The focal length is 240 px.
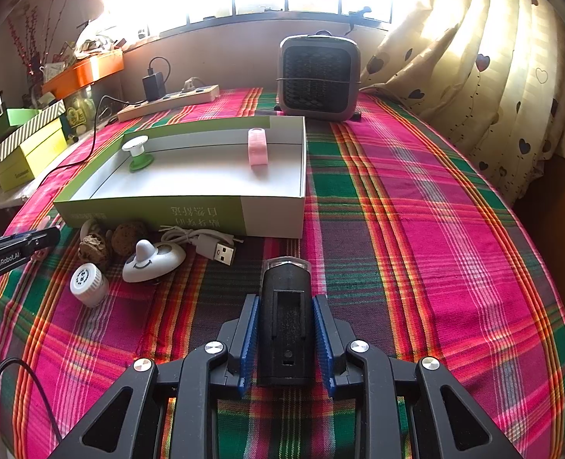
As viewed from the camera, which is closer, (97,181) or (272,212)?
(272,212)

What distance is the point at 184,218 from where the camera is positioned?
0.501 feet

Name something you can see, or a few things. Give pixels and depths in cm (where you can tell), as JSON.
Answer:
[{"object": "USB cable", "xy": [211, 248]}, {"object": "grey heater", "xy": [318, 77], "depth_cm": 27.9}, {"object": "black bike light", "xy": [286, 323], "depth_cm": 10.2}, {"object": "white toy", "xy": [153, 257], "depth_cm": 12.4}, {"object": "white cap", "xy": [88, 280], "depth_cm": 11.5}, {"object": "curtain", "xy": [478, 79]}]

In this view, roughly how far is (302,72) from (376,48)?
0.378m

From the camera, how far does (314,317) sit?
10.5 centimetres

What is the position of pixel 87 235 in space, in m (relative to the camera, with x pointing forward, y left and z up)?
(0.144, 0.156, -0.002)

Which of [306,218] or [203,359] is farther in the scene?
[306,218]

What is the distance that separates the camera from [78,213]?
0.514ft

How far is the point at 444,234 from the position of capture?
165 mm

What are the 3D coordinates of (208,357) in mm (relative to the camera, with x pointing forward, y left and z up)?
(70, 25, -44)

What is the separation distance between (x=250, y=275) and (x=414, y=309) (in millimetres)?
103

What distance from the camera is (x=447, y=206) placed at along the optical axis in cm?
19.1

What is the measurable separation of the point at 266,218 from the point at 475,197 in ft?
0.783

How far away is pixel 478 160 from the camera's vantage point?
1.723 ft

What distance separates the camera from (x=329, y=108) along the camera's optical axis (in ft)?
0.998

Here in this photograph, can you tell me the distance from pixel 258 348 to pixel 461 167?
1.094ft

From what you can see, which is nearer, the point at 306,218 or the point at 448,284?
the point at 448,284

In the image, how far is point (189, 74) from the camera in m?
0.548
